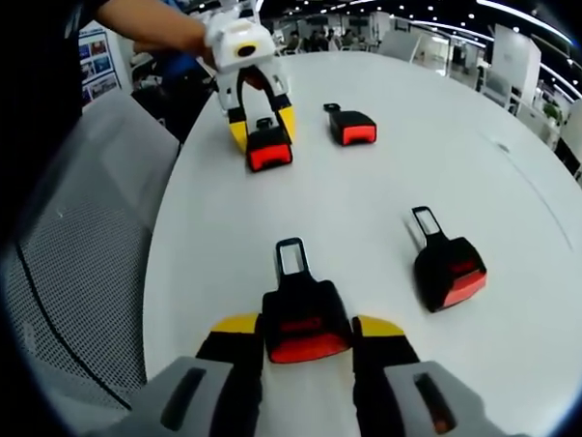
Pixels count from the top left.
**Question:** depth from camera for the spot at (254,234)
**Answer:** 177 mm from the camera.

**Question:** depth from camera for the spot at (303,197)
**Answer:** 196 mm from the camera.

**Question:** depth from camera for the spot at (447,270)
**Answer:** 100 mm from the camera.

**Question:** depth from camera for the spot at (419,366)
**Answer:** 47 mm from the camera.

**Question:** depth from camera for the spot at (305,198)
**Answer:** 194 mm from the camera.

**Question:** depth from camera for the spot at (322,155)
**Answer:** 236 mm from the camera.

